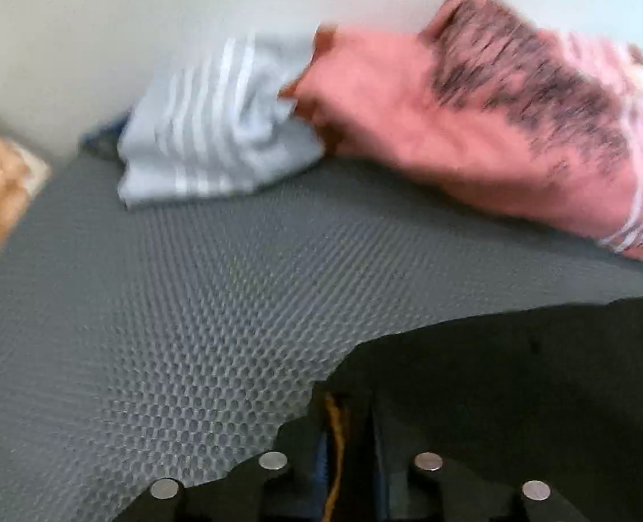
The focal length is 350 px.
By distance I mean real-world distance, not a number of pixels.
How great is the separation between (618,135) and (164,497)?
34.9cm

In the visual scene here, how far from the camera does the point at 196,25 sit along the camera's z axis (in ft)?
0.89

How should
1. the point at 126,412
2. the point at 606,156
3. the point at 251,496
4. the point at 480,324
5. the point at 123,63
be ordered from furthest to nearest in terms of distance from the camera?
1. the point at 123,63
2. the point at 606,156
3. the point at 480,324
4. the point at 126,412
5. the point at 251,496

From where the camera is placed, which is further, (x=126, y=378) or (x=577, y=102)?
(x=577, y=102)

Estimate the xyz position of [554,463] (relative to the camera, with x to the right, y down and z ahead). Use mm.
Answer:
(106, 90, 114)

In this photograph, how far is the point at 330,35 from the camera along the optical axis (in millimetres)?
219

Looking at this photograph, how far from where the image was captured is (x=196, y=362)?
15.5 centimetres

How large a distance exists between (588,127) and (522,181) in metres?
0.09

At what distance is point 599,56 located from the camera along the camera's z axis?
241 mm

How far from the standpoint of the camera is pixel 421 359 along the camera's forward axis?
0.15 metres

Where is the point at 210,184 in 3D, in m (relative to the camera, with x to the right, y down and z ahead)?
(-0.076, -0.053, 0.228)

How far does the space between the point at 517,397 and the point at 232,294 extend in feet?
0.51

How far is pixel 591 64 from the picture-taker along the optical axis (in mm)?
241

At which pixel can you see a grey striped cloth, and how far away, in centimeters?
[214,124], 20.9 centimeters

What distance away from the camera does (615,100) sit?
199 millimetres

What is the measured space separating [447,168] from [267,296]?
0.14 metres

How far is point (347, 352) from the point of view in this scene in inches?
6.62

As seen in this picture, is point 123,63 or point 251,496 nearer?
point 251,496
